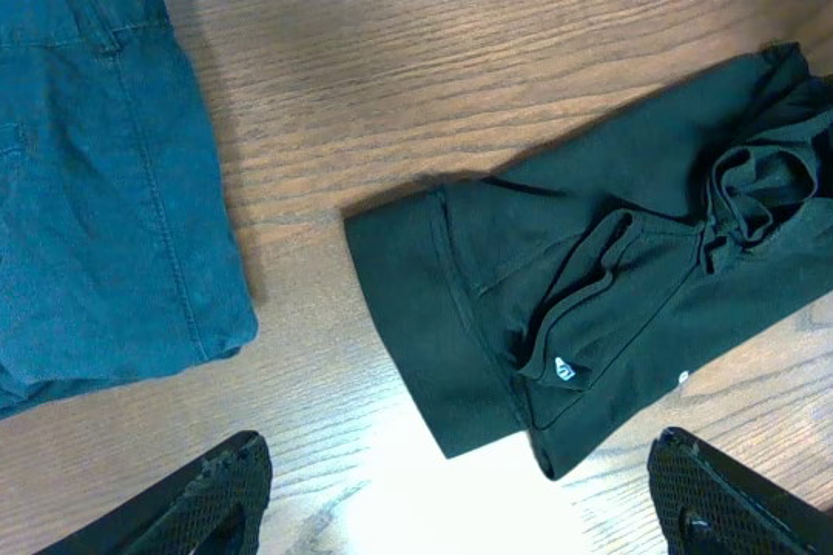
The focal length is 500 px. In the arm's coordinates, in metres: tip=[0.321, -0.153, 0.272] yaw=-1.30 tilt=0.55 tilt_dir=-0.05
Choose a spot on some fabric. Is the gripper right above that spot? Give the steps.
Fabric: at (569, 276)
Spot straight below the gripper: (389, 346)
Error right in the image ~ 0.130 m
Error up in the image ~ 0.051 m
Image right, in the arm's axes = (cos(yaw), sin(yaw)) = (cos(-1.30), sin(-1.30)) = (0.267, -0.964)
Image up, in the arm's axes = (-sin(yaw), cos(yaw)) = (0.964, 0.267)
Move = error right * image right + error up * image up = 0.130 * (0.267, -0.964) + 0.051 * (0.964, 0.267) = (0.084, -0.112) m
New position = tip + move = (0.321, -0.153) + (0.084, -0.112) = (0.405, -0.265) m
Distance to move = sqrt(0.084**2 + (-0.112)**2) = 0.140 m
Lined up (within 0.02 m)? 0.140 >= 0.02, so no
